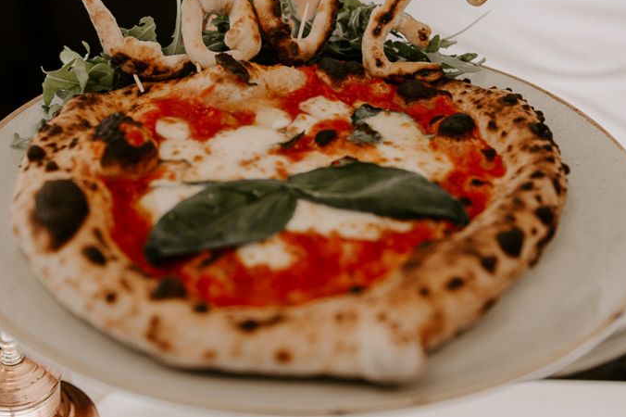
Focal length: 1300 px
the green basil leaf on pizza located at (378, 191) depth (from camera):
692 mm
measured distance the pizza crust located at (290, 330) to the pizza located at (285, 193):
104 mm
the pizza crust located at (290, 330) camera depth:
615 mm
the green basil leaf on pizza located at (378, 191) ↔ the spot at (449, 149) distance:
100 mm
